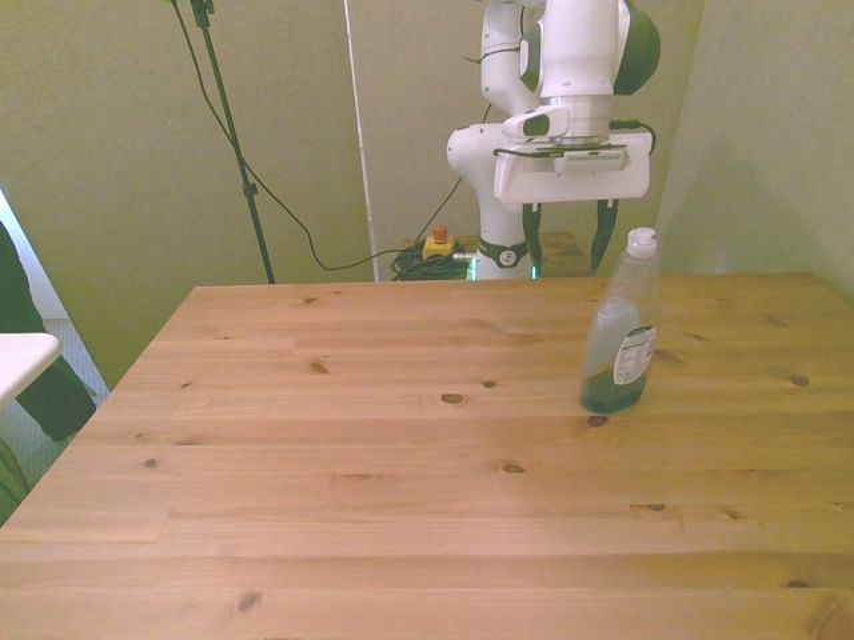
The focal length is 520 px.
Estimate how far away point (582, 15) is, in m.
0.58
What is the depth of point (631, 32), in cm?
66.4
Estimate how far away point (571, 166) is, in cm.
66.3
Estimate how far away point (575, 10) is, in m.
0.58
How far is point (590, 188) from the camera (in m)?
0.67
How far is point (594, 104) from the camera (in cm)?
61.1
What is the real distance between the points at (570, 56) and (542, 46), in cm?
6.3
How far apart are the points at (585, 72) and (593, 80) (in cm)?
1.3
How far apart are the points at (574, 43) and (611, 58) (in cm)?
4.9
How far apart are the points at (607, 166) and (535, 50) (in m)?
0.17
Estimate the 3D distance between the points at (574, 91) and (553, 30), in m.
0.07
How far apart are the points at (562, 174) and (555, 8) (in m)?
0.18
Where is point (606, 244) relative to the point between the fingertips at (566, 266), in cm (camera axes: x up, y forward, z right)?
2.7, -1.8, 4.9
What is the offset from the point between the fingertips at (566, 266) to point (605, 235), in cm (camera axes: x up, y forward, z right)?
3.9, -2.3, 4.6
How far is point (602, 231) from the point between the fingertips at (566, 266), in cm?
6.5
